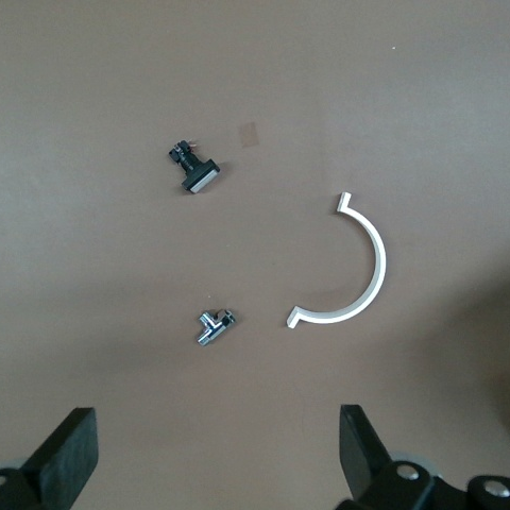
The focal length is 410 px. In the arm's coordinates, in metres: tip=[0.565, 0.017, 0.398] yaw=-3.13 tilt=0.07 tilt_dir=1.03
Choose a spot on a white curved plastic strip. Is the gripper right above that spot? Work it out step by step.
White curved plastic strip: at (320, 318)
Going straight down, the gripper lands at: (249, 262)
Gap right in the picture ≈ 0.094 m
Gap up in the picture ≈ -0.076 m
Picture right, in the arm's axes = (cos(yaw), sin(yaw)) = (cos(-3.13), sin(-3.13)) = (-1.000, -0.012)
Picture up, in the arm's axes = (-sin(yaw), cos(yaw)) = (0.012, -1.000)
Move = gap right * picture right + gap up * picture up = 0.094 * (-1.000, -0.012) + (-0.076) * (0.012, -1.000) = (-0.095, 0.075) m
Target = tip + move = (0.565, 0.017) + (-0.095, 0.075) = (0.470, 0.092) m
Distance to move = sqrt((-0.095)^2 + 0.075^2) = 0.121 m
Lined up (within 0.02 m)? 0.121 >= 0.02, so no
